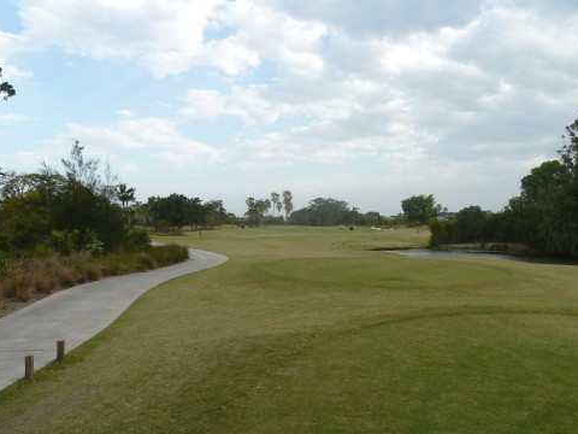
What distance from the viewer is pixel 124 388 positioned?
20.7ft

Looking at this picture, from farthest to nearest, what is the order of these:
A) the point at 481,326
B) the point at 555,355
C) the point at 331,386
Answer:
the point at 481,326 > the point at 555,355 > the point at 331,386

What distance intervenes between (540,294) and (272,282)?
8.14 meters

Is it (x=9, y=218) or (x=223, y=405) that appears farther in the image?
(x=9, y=218)

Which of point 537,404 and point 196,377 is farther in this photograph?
point 196,377

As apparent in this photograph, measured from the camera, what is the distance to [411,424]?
467cm

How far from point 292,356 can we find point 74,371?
10.6 ft

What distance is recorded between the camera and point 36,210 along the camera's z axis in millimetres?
25392

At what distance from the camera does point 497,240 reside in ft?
205

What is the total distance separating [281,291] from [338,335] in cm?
677

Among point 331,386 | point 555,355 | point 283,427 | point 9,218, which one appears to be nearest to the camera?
point 283,427

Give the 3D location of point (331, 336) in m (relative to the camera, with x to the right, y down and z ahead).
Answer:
(0.71, 1.99, 8.18)

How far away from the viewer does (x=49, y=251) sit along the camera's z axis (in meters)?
20.8

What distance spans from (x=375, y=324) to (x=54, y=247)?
59.6 ft

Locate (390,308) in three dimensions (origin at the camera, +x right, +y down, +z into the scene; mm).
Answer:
(2302, 2054, 11054)

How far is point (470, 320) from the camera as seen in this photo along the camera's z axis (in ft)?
31.3

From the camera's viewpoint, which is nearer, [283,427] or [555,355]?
[283,427]

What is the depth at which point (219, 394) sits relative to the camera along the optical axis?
5694 mm

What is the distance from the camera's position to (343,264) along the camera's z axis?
68.5 feet

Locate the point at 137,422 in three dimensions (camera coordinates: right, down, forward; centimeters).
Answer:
(-157, 213, 516)

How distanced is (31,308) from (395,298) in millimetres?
9334

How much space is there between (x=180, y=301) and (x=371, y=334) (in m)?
6.90

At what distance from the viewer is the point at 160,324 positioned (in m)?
10.6
